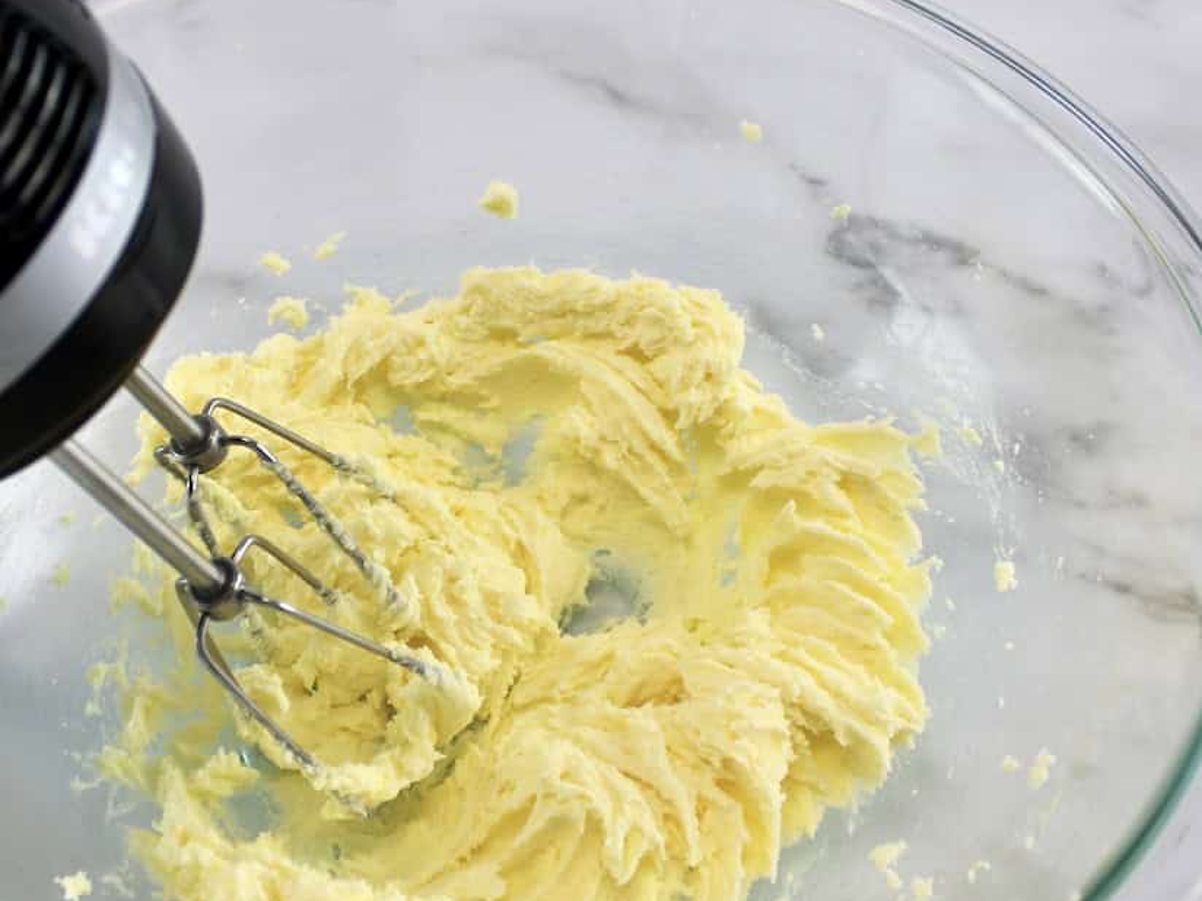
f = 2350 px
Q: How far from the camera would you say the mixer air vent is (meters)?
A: around 0.282 m
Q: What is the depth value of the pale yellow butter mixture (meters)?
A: around 0.423 m
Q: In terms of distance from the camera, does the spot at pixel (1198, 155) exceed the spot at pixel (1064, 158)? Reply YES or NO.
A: YES
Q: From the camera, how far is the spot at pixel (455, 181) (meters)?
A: around 0.453 m
